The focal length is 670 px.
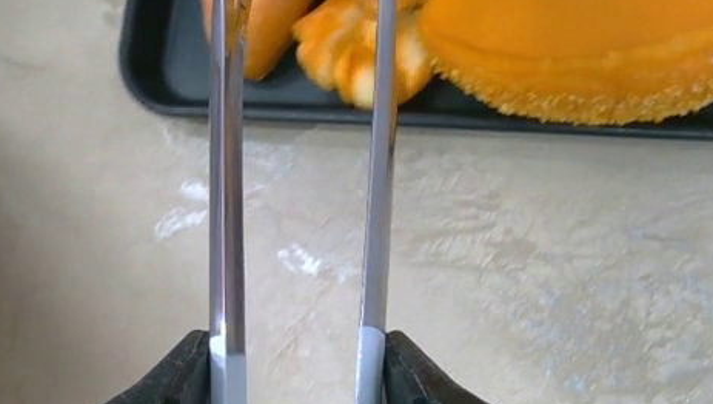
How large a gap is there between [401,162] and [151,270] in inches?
5.86

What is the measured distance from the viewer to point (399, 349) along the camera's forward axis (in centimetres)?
12.7

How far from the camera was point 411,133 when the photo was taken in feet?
1.13

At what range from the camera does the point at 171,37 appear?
38.6 cm

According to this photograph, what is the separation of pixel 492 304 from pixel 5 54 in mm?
332

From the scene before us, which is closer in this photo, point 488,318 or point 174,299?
point 488,318

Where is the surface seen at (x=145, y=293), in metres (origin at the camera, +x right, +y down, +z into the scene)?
(-0.118, 0.051, 0.360)

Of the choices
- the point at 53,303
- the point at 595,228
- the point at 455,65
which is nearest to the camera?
the point at 455,65

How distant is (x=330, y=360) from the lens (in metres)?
0.33

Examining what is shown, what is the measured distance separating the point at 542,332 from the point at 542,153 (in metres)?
0.09

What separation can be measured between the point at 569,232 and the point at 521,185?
31mm

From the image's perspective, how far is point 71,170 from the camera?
38.6 cm

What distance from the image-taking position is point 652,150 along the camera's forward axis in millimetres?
319

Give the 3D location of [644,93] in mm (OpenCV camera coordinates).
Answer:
(109, -40, 267)

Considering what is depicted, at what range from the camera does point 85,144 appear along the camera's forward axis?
38.7cm

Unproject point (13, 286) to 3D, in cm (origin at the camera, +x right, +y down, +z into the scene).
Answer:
(-20.6, 5.0, 37.9)

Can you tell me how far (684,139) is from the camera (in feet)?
0.97

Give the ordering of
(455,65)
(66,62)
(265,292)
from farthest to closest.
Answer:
(66,62) > (265,292) > (455,65)

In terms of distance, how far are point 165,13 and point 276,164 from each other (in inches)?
4.48

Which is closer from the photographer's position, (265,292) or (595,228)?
(595,228)

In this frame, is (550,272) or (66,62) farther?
(66,62)

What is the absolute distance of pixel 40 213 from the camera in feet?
1.26

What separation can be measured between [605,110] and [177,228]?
0.22 metres
